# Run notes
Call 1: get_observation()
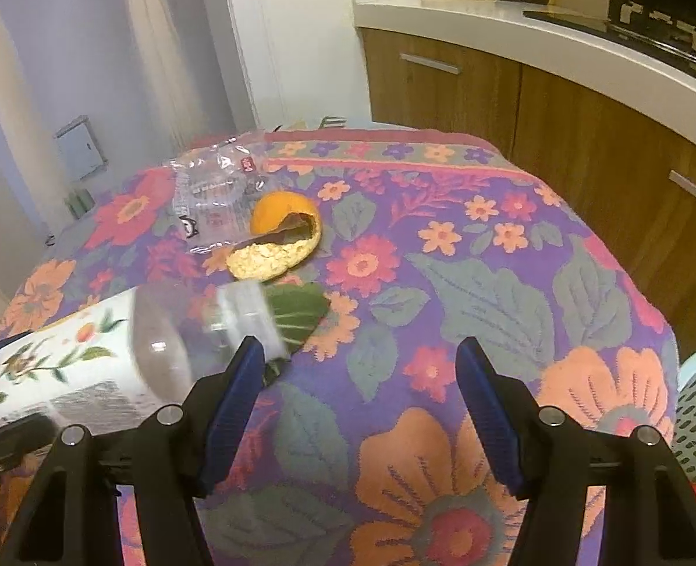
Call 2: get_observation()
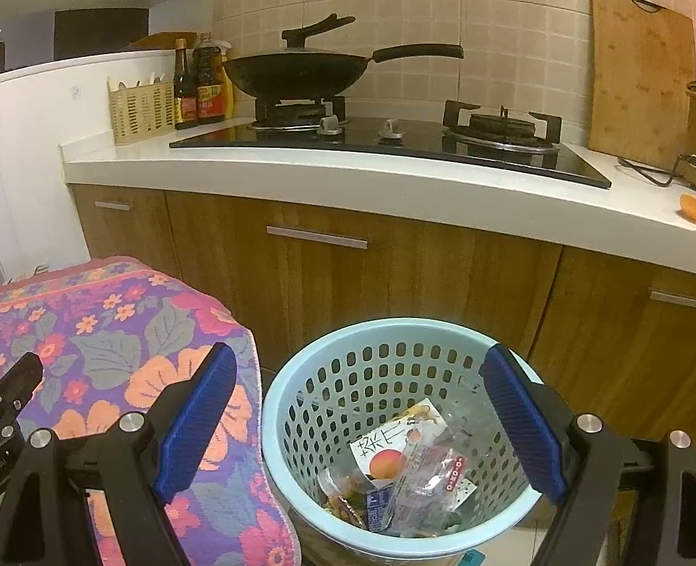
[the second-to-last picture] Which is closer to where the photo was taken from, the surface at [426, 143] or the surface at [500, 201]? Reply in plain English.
Of the surface at [500, 201] and the surface at [426, 143], the one nearer the lens is the surface at [500, 201].

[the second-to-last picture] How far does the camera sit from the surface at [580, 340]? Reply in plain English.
The photo places the surface at [580, 340] at a depth of 165 millimeters.

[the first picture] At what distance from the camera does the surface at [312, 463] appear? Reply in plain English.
The surface at [312, 463] appears at a camera distance of 153 millimeters.

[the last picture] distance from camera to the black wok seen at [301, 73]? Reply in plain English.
The black wok seen at [301, 73] has a depth from the camera of 571 millimeters.

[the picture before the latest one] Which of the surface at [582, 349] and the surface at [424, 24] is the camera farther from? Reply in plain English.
Between the surface at [582, 349] and the surface at [424, 24], the greater distance from the camera belongs to the surface at [424, 24].

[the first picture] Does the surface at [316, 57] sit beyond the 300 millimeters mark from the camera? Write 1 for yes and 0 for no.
1

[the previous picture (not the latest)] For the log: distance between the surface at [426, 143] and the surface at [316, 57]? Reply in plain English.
The real-world distance between the surface at [426, 143] and the surface at [316, 57] is approximately 432 millimeters.

